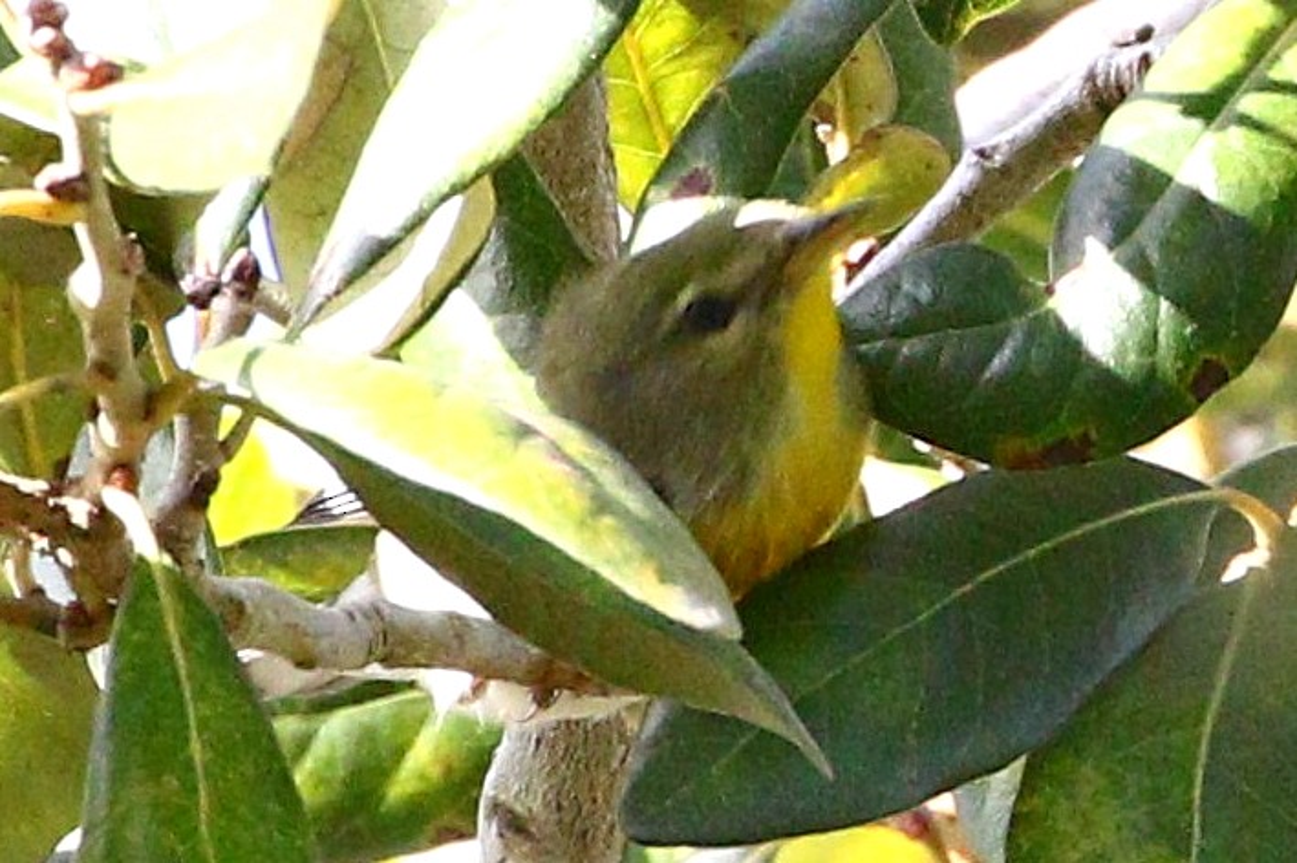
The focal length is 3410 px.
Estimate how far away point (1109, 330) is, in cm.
43.2
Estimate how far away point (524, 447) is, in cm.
34.7
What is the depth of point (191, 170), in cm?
36.9
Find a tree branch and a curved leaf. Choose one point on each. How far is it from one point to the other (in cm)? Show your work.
Tree branch: at (383, 637), depth ~ 40.7 cm
Curved leaf: at (520, 525), depth ~ 35.5 cm
Offset across the image ~ 2.4 cm
Depth offset = 40.7 - 35.5 = 5.2 cm
Distance = sqrt(offset across the image**2 + depth offset**2) = sqrt(2.4**2 + 5.2**2) = 5.7 cm
